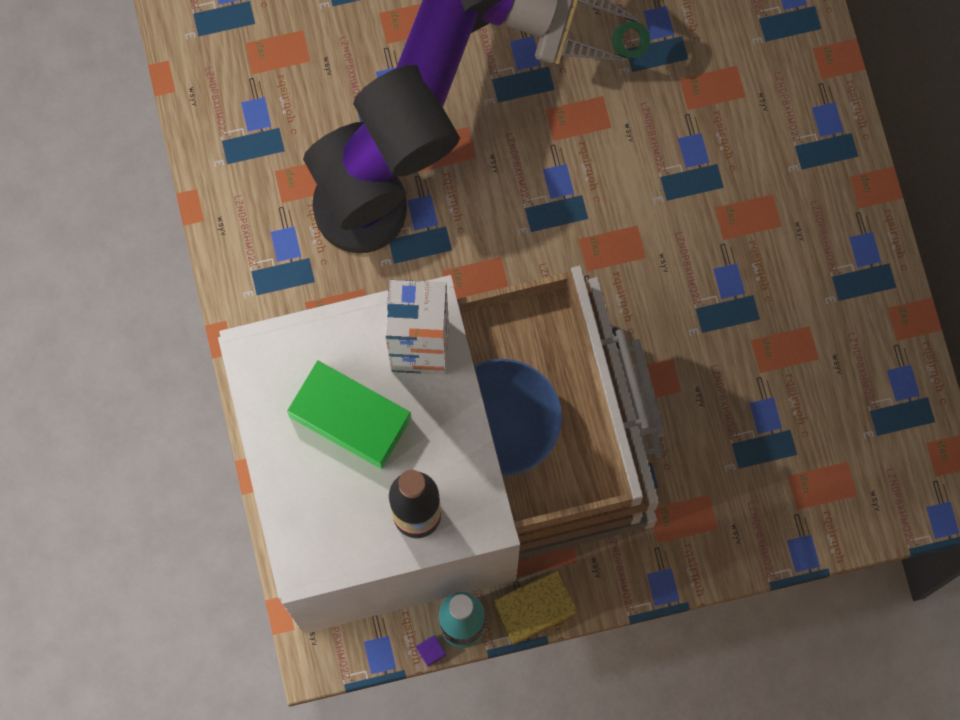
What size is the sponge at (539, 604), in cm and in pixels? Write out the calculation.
Real span ≈ 9.7 cm
Edge pixels: (502, 623), (566, 592)
Span in pixels = √((566 − 502)² + (623 − 592)²) = 71 px
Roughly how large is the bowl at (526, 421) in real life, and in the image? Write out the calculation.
Real span ≈ 13.7 cm
Edge pixels: (510, 359), (537, 463)
Span in pixels = √((537 − 510)² + (463 − 359)²) = 107 px
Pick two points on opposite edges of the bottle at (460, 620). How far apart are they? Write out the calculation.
Real span ≈ 5.9 cm
Edge pixels: (439, 620), (484, 620)
Span in pixels = 484 − 439 = 45 px
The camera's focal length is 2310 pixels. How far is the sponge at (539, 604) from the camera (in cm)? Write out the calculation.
Distance = focal length × real span ÷ span in pixels = 2310 × 9.7 ÷ 71 = 315.6 cm
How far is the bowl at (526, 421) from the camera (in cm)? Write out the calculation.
Distance = focal length × real span ÷ span in pixels = 2310 × 13.7 ÷ 107 = 295.8 cm
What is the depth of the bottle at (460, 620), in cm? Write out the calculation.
Distance = focal length × real span ÷ span in pixels = 2310 × 5.9 ÷ 45 = 302.9 cm
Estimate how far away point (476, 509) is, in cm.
287.2
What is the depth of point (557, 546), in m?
3.154
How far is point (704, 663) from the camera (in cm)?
385.5
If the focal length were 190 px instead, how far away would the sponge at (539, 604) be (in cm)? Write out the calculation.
Distance = focal length × real span ÷ span in pixels = 190 × 9.7 ÷ 71 = 26.0 cm
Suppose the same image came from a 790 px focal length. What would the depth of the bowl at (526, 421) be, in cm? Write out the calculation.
Distance = focal length × real span ÷ span in pixels = 790 × 13.7 ÷ 107 = 101.1 cm
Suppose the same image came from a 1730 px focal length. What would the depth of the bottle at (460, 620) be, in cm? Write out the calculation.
Distance = focal length × real span ÷ span in pixels = 1730 × 5.9 ÷ 45 = 226.8 cm
